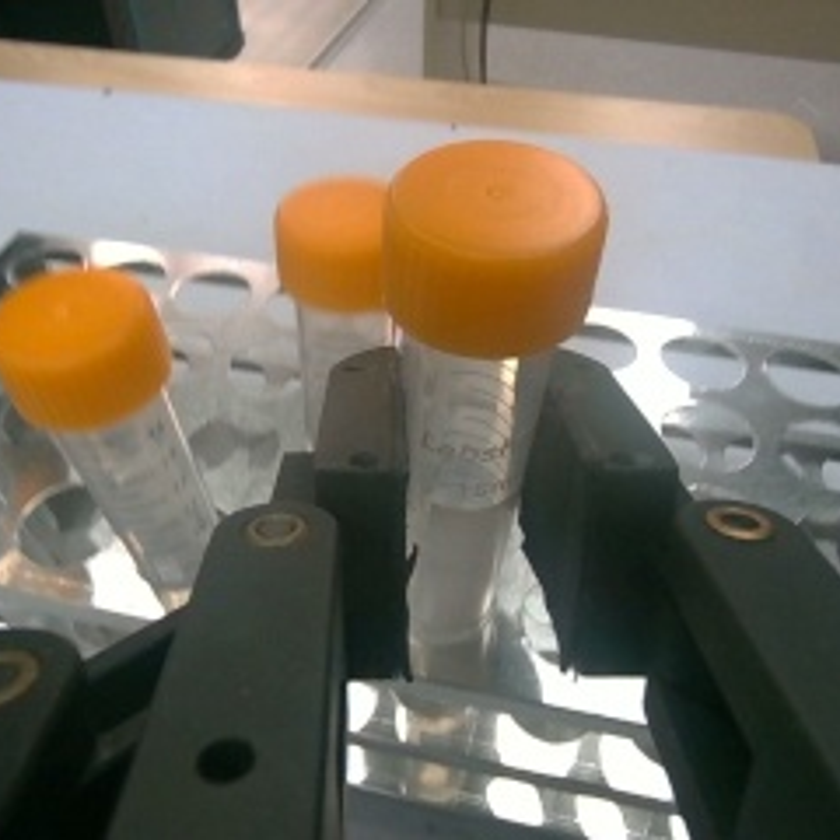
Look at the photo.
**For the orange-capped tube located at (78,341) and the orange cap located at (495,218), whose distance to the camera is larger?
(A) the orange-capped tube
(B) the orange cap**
(A)

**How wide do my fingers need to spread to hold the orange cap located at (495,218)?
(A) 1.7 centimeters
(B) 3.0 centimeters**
(A)

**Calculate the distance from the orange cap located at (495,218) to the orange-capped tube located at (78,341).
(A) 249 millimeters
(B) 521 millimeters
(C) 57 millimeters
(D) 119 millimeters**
(C)

